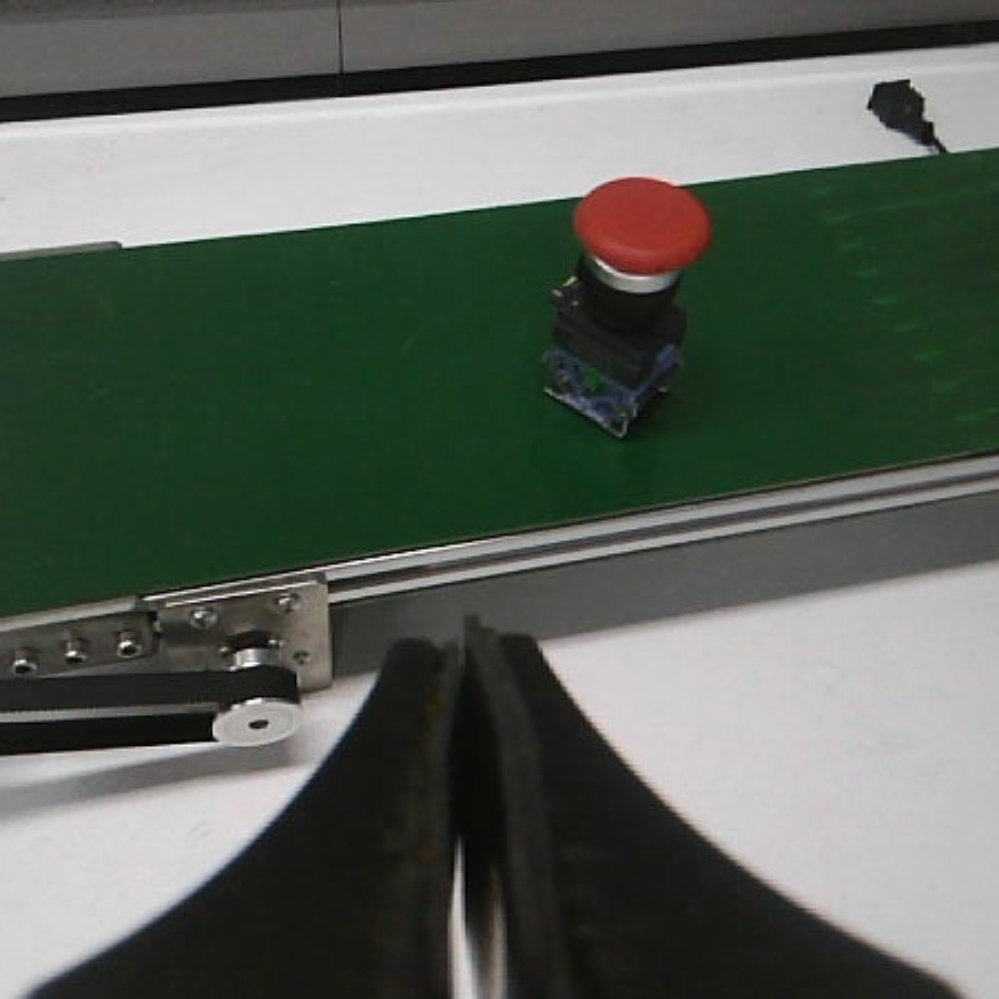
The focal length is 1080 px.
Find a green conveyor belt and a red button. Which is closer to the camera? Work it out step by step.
Green conveyor belt: at (147, 419), depth ≈ 35.2 cm
Red button: at (639, 222), depth ≈ 29.6 cm
Compare the depths: 29.6 < 35.2
Answer: red button
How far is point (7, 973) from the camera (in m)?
0.31
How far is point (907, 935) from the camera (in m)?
0.33
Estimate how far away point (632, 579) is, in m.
0.40
